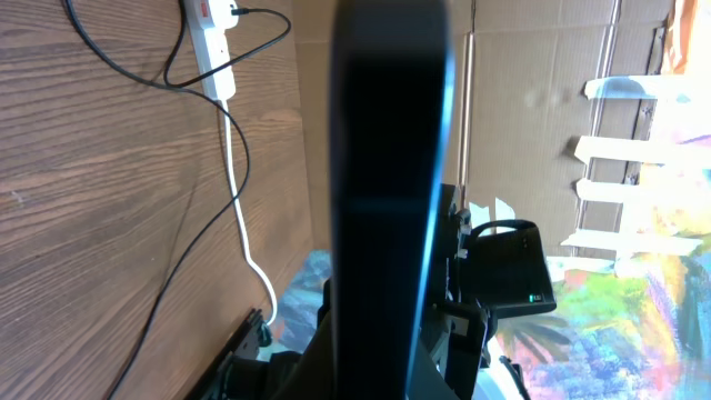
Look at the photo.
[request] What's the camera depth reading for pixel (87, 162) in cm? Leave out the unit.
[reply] 36.7
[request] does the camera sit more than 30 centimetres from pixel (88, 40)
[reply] yes
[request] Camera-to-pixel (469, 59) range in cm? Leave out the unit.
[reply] 87.8
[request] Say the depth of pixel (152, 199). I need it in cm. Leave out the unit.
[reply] 45.7
